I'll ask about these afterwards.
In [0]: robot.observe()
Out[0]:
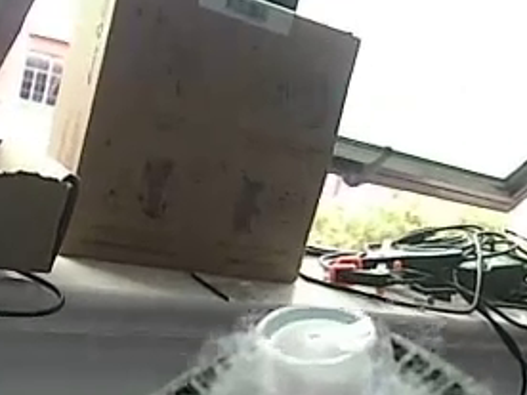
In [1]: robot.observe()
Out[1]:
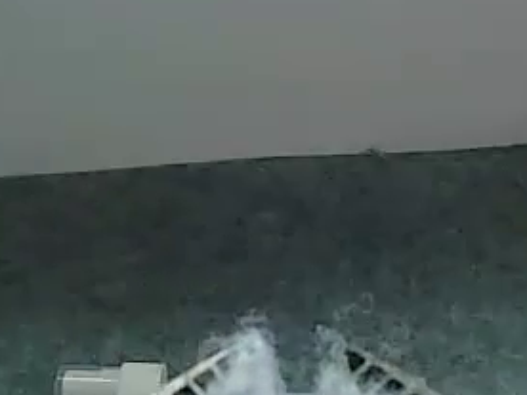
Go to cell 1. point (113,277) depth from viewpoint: 40.6 centimeters
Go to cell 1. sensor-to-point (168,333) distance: 38.3 centimeters
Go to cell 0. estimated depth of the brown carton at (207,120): 58.5 centimeters
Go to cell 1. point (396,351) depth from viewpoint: 38.1 centimeters
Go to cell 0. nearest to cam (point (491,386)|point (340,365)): point (340,365)
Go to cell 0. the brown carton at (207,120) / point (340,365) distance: 47.8 centimeters
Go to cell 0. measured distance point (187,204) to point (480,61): 83.4 centimeters
